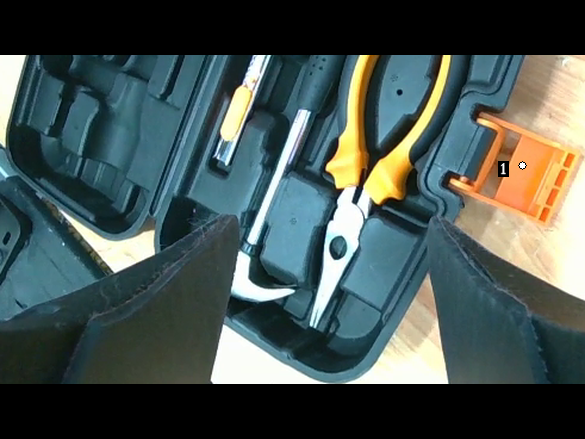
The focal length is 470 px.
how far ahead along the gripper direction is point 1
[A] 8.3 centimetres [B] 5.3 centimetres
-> B
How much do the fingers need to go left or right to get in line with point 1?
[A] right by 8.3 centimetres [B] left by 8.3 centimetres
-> A
